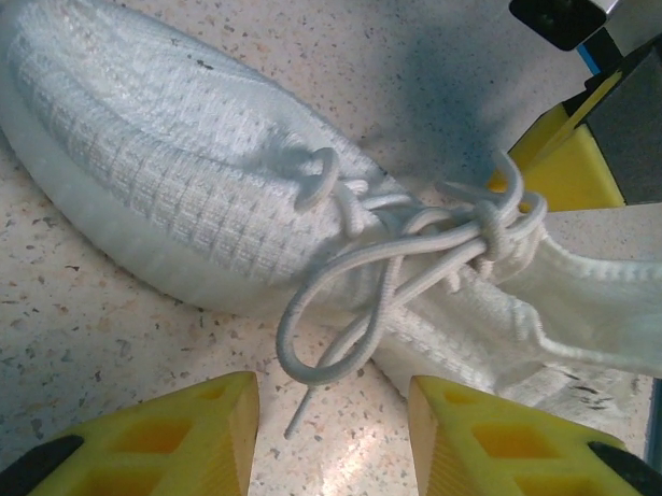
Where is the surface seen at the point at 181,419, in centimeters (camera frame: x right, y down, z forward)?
(-2.6, 2.9, 7.2)

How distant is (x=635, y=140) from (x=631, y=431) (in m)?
0.215

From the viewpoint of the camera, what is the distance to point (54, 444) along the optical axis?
0.208ft

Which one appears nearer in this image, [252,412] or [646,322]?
[252,412]

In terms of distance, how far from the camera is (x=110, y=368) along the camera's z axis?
118 millimetres

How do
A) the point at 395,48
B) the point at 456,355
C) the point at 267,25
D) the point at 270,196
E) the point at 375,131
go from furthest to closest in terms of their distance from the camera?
the point at 395,48 → the point at 375,131 → the point at 267,25 → the point at 456,355 → the point at 270,196

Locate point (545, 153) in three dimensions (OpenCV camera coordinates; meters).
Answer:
(0.088, -0.039, 0.171)

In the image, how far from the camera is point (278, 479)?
0.441 feet

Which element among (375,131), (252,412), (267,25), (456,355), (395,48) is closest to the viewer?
(252,412)

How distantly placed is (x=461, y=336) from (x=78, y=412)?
115 mm

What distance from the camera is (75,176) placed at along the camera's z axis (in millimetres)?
107

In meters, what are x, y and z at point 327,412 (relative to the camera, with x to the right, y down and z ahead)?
(-0.001, 0.060, 0.153)

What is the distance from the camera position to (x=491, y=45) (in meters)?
0.361

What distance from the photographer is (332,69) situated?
0.222 meters

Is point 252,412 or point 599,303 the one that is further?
point 599,303

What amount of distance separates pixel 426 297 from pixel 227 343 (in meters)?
0.067

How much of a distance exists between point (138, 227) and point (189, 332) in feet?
0.130

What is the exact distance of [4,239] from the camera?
4.47 inches

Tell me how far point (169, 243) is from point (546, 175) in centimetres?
14.5

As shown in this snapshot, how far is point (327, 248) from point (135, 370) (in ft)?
0.219

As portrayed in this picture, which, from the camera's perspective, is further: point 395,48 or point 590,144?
point 395,48

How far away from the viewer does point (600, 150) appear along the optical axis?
0.157 meters

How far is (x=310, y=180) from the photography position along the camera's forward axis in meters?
0.123
